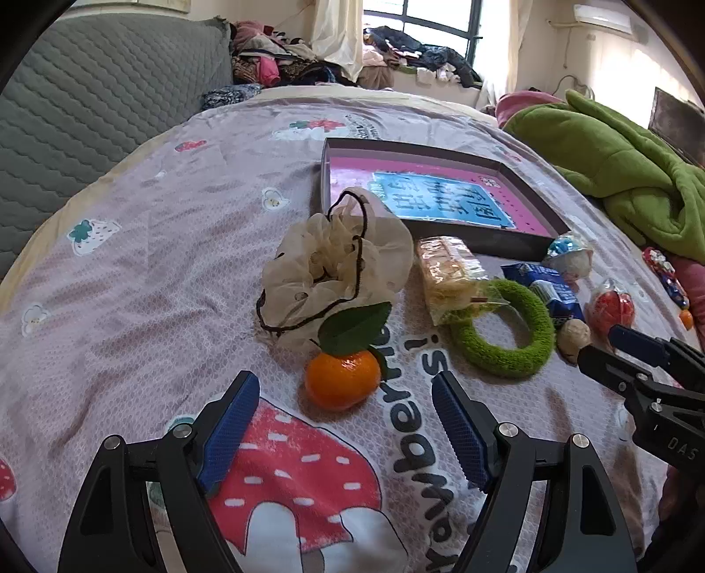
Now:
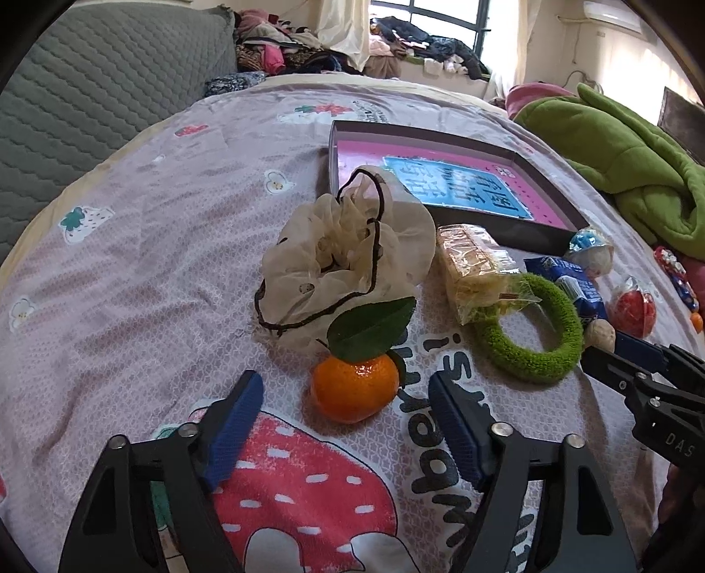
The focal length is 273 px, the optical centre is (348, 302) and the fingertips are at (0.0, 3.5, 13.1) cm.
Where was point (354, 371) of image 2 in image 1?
[341, 364]
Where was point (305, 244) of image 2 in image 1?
[299, 258]
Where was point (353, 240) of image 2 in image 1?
[341, 254]
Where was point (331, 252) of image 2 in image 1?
[322, 265]
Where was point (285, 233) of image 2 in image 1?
[282, 249]
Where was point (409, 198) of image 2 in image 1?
[389, 215]
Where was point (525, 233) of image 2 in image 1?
[506, 241]
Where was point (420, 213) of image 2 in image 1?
[399, 229]
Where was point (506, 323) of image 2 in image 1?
[481, 324]
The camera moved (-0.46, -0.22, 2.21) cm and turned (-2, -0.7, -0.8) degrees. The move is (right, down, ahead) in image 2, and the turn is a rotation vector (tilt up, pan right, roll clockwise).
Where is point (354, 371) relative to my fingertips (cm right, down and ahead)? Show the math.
Match in image 1: (341, 364)
Lens distortion: small
Without the rotation = (341, 364) rotated by (2, 0.7, 0.8) degrees = (344, 354)
Shift in y = 354 - 371 = -17 px
Pixels from centre = 354 - 302 = 52 px
Depth = (focal length * move down - pixels from centre * move ahead) / shift = (273 * (-0.22) - 52 * 2.21) / (-17) = (-60.06 - 114.92) / (-17) = -174.98 / (-17) = 10.3 cm
Right of the camera = (x - centre x) * depth / focal length = (354 - 348) * 10.3 / 273 = 0.2 cm
Down from the camera = (y - centre y) * depth / focal length = (371 - 302) * 10.3 / 273 = 2.6 cm
Offset = (right, down, depth) - fingertips = (0.2, 2.6, 10.3) - (0.0, 3.5, 13.1) = (0.2, -0.9, -2.8) cm
Is that point where the fingertips would close? maybe
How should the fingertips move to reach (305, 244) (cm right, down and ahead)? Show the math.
Match in image 1: (299, 258)
Lens distortion: small
Without the rotation = (299, 258) rotated by (2, 0.7, 0.8) degrees = (303, 248)
Shift in y = 248 - 244 = 4 px, too small to triangulate
Depth ~ 14.2 cm
Right of the camera = (x - centre x) * depth / focal length = (305 - 348) * 14.2 / 273 = -2.2 cm
Down from the camera = (y - centre y) * depth / focal length = (244 - 302) * 14.2 / 273 = -3.0 cm
Offset = (right, down, depth) - fingertips = (-2.2, -3.0, 14.2) - (0.0, 3.5, 13.1) = (-2.2, -6.5, 1.1) cm
Is that point where the fingertips would close? no
